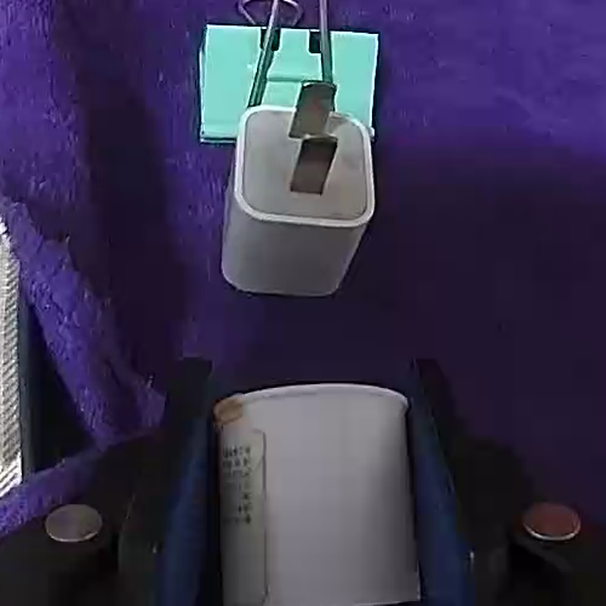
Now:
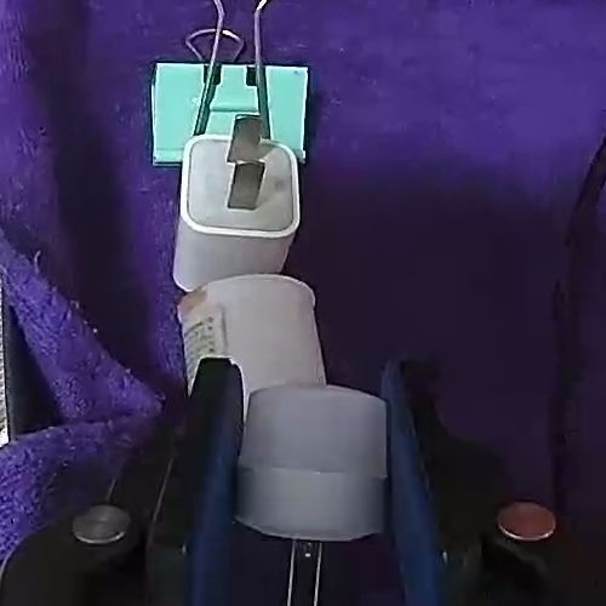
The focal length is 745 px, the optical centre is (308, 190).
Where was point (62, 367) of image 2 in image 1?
[88, 376]
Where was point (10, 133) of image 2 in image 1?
[34, 104]
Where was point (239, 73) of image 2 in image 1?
[301, 38]
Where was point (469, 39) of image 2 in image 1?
[549, 15]
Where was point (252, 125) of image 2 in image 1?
[321, 94]
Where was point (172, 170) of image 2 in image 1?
[223, 147]
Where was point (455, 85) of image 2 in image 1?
[536, 65]
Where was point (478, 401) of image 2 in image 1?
[568, 424]
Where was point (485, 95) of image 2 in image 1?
[568, 76]
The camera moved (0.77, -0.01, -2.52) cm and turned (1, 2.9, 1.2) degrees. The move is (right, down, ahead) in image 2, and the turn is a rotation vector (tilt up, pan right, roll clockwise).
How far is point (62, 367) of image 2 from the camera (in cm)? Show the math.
In image 1: (88, 376)
Lens distortion: too large to triangulate
Depth by eye ≈ 13.2 cm
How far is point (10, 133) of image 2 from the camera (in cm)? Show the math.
In image 1: (34, 104)
Lens distortion: too large to triangulate
Depth by eye ≈ 15.2 cm
